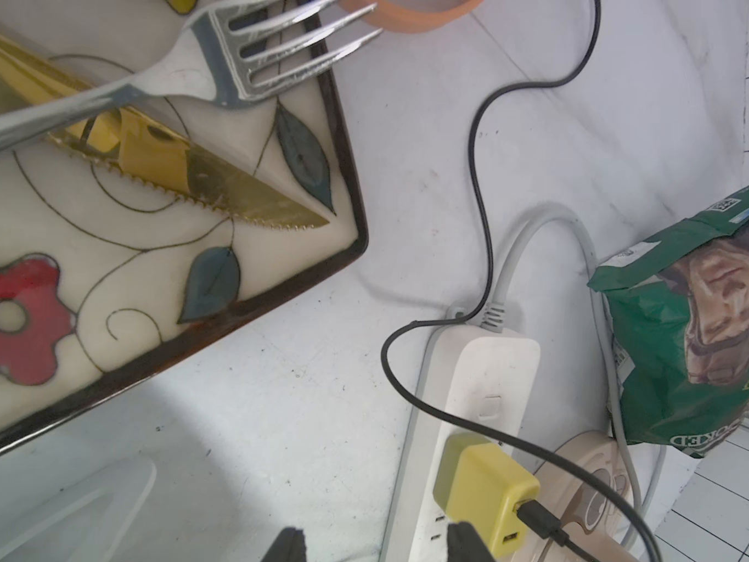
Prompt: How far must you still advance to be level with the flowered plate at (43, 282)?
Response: 3.8 cm.

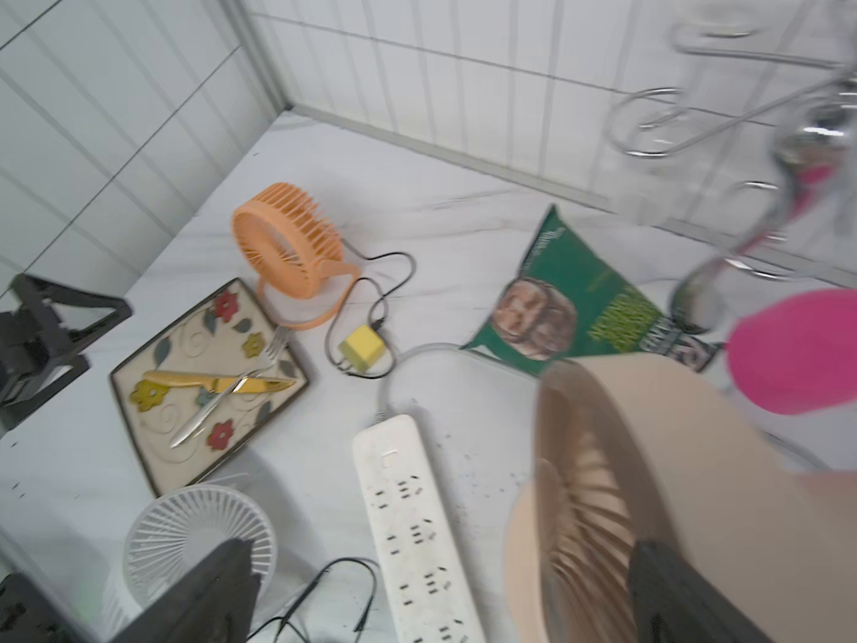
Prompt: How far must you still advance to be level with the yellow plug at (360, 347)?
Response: 38.8 cm.

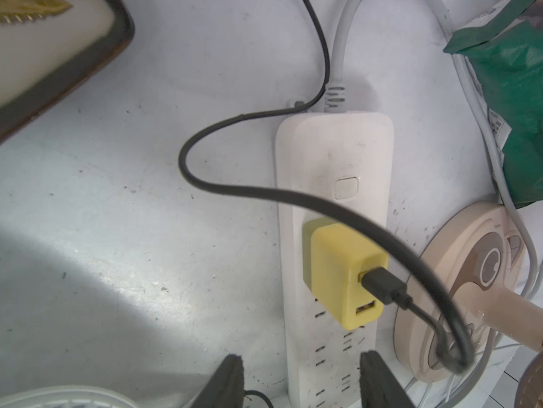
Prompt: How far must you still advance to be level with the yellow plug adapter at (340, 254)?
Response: 3.9 cm.

